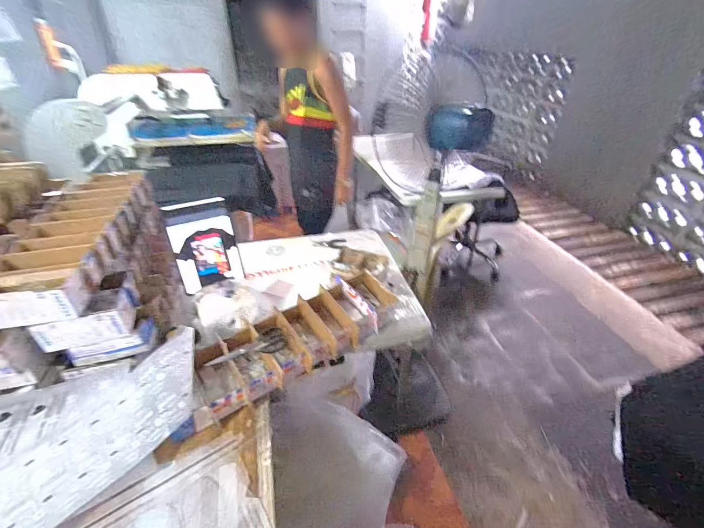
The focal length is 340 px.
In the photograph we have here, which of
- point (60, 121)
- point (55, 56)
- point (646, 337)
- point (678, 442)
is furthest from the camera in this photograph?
point (646, 337)

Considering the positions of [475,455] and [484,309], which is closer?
[475,455]

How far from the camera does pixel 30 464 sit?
611mm

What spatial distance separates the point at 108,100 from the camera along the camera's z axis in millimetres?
1802

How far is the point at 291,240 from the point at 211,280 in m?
0.52

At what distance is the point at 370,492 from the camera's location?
117.5cm

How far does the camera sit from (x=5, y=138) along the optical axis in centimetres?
131.8

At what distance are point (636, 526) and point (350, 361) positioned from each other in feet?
4.09

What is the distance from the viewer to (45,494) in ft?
1.95

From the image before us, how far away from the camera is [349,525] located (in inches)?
44.85

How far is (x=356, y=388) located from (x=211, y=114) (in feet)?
5.83

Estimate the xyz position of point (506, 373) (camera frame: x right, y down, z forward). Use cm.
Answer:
(86.3, 61.0, 189.0)

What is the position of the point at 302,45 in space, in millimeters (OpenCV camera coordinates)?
(-224, -989, 1538)

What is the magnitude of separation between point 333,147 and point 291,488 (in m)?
1.46

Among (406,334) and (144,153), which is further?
(144,153)

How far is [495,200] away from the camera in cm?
206.8

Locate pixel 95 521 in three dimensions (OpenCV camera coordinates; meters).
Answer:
(-0.468, 0.469, 0.619)

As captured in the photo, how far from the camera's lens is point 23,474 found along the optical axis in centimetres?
59.9

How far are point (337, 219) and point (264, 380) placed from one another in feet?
3.83

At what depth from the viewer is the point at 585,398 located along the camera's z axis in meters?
1.73

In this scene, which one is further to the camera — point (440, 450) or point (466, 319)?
point (466, 319)

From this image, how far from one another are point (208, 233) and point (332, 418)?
799mm

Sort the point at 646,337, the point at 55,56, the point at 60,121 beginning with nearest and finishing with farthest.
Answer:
the point at 60,121 → the point at 55,56 → the point at 646,337
